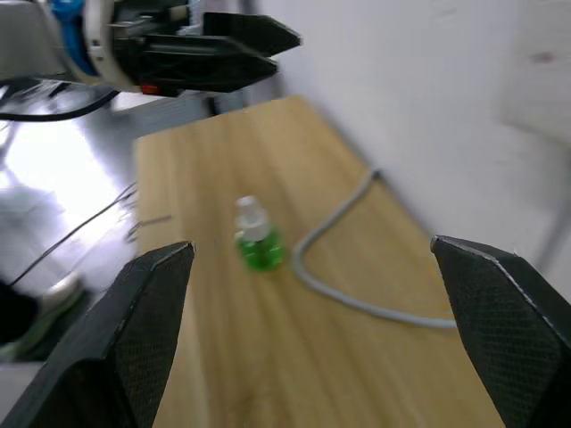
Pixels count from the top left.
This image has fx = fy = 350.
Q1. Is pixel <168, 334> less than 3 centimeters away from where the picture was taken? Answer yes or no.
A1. No

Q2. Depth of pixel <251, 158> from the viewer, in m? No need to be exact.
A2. Somewhere near 0.52 meters.

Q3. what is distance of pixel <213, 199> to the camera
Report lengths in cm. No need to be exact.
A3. Its depth is about 46 centimeters.

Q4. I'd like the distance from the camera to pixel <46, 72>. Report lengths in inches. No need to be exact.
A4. Roughly 9 inches from the viewpoint.

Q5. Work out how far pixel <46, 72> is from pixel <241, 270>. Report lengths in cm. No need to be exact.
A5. About 23 centimeters.

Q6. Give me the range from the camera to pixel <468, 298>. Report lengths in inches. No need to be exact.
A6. It's about 3 inches away.

